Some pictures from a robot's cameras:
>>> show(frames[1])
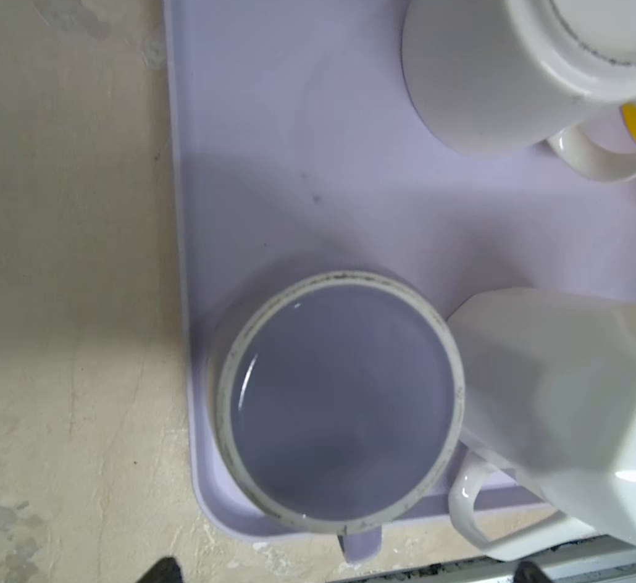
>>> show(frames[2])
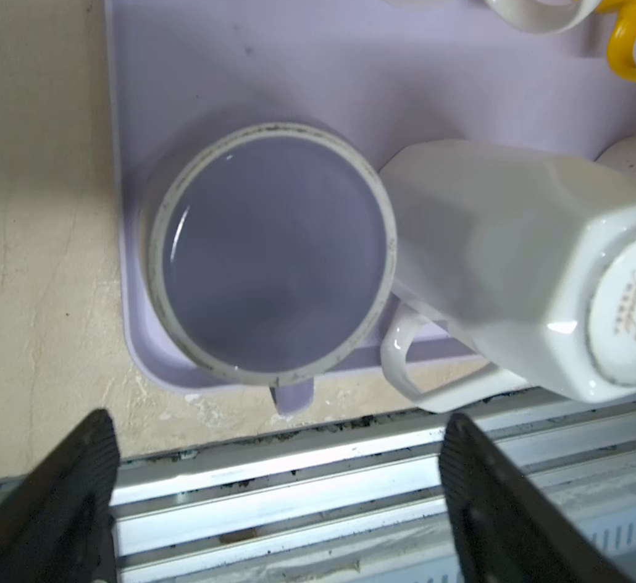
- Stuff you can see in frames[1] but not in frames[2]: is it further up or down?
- up
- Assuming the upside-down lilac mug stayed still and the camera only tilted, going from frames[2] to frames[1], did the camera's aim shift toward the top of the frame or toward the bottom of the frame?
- toward the top of the frame
